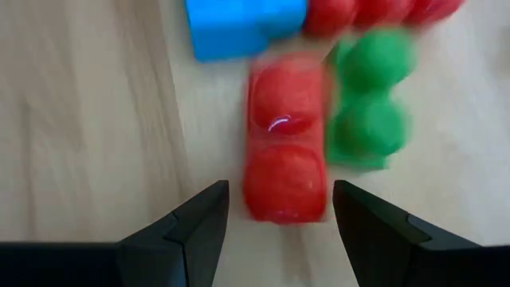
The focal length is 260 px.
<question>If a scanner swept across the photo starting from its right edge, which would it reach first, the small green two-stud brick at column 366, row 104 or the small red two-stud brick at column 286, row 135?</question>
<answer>the small green two-stud brick</answer>
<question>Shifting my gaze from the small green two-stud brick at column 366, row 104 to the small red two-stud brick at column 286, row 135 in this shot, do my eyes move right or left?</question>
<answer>left</answer>
